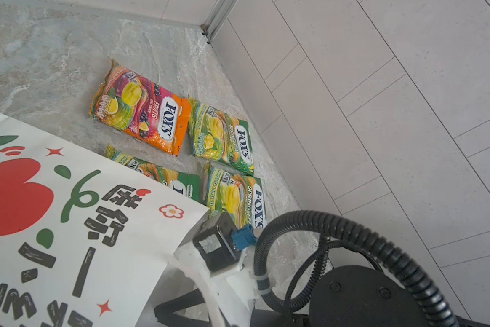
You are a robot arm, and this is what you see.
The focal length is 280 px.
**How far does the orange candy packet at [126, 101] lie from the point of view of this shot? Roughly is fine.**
About 499 mm.

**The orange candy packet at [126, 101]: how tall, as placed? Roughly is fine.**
About 25 mm.

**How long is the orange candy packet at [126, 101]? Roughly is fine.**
About 171 mm.

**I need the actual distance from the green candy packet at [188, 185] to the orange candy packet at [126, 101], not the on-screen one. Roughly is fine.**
About 177 mm.

